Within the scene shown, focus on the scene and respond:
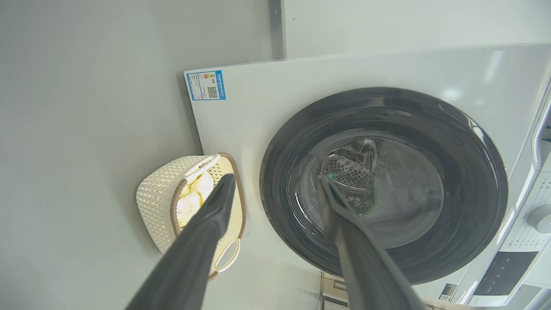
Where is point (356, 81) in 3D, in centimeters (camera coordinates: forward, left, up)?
(37.6, -14.7, 12.2)

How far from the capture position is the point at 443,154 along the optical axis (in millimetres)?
357

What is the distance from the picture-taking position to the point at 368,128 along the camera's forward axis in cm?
40.1

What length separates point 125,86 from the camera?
432 millimetres

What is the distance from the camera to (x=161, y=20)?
0.498 metres

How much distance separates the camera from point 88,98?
0.369 meters

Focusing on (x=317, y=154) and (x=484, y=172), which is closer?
(x=484, y=172)

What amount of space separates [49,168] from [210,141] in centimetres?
29.7

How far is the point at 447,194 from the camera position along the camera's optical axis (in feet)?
1.265

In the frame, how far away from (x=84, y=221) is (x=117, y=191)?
74mm

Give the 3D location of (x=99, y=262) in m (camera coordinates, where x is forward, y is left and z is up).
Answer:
(0.404, 0.343, -0.221)

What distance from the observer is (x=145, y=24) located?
18.17 inches

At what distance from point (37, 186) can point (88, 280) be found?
0.683 feet

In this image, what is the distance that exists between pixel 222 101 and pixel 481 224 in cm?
55.4

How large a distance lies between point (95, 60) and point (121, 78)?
5.3 cm

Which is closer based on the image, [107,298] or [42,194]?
[42,194]

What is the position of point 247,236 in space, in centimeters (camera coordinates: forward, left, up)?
(63.9, 8.0, -26.2)

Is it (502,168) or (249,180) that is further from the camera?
(249,180)

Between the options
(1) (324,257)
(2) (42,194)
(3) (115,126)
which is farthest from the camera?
(1) (324,257)

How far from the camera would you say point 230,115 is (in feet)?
1.605

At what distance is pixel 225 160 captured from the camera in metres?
0.536

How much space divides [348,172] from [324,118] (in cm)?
17.4

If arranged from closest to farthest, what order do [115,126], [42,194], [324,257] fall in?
[42,194]
[115,126]
[324,257]
